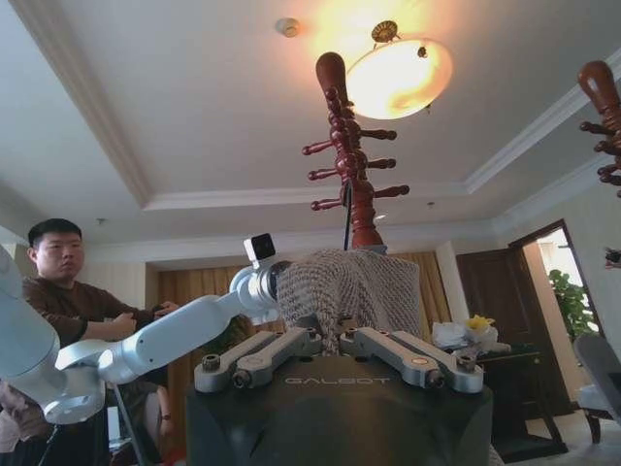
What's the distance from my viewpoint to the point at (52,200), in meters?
Roughly 3.40 m.
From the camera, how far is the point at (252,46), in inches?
It's roughly 84 in from the lens.
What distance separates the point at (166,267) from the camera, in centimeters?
The camera is 494 cm from the point at (166,267).
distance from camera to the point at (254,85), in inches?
That's 96 in.
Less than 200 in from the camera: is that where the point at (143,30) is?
yep
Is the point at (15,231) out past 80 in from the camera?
yep
